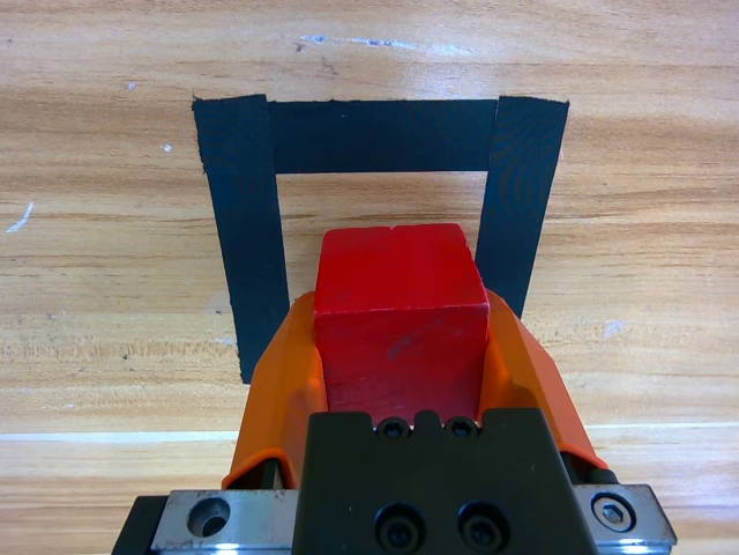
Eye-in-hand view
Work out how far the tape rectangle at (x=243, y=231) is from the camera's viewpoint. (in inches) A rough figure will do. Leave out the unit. 6
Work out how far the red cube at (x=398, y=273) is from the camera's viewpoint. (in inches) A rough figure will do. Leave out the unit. 5
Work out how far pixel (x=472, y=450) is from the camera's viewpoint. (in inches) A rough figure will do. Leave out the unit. 3
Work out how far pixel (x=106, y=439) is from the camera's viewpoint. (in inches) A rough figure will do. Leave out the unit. 7
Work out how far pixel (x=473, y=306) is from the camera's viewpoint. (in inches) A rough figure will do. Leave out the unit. 4
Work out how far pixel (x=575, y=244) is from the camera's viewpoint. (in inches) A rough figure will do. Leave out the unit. 6
